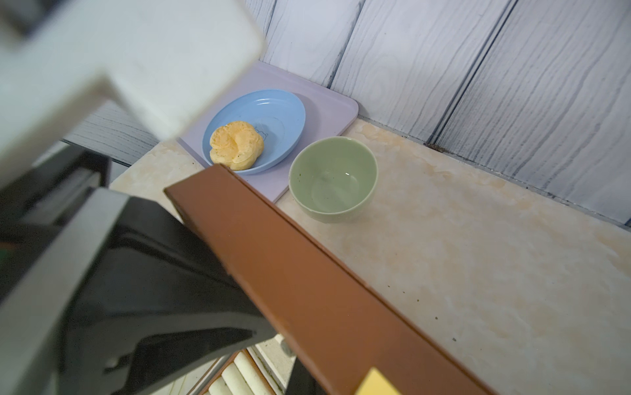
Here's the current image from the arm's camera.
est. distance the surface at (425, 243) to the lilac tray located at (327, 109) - 10.8 inches
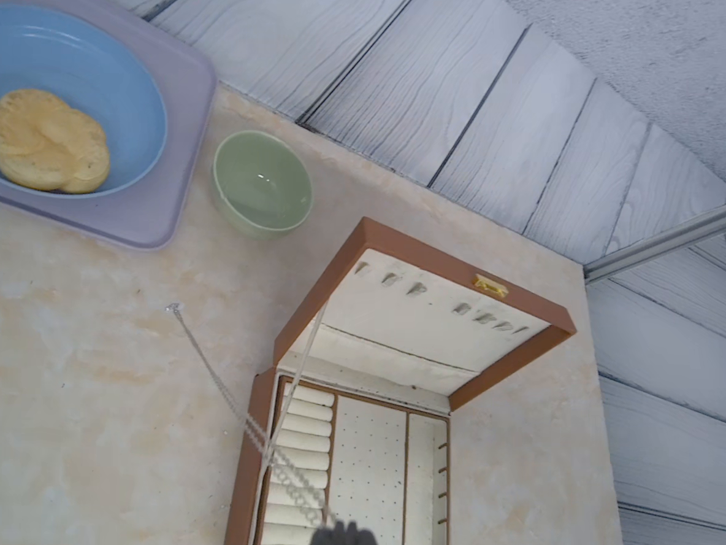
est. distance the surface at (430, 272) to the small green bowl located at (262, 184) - 10.2 inches
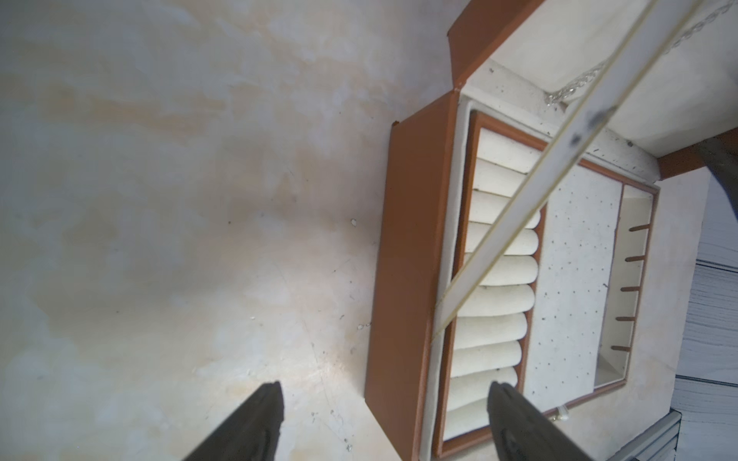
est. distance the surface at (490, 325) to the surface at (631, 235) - 6.8 inches
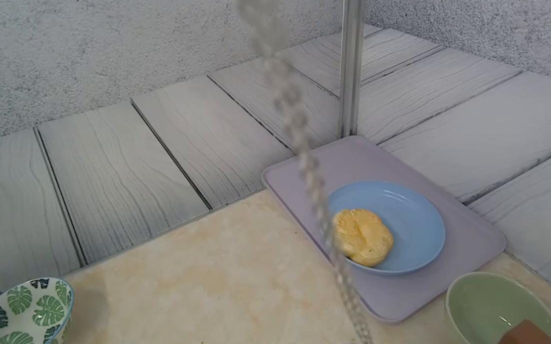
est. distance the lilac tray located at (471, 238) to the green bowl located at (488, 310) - 4.8 inches
